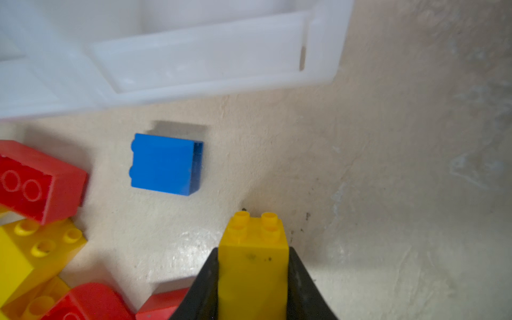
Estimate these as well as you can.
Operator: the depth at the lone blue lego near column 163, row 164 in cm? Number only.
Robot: 11.1
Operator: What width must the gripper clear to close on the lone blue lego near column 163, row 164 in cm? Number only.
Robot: 4.2
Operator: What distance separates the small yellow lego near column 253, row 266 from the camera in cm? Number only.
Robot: 7.9
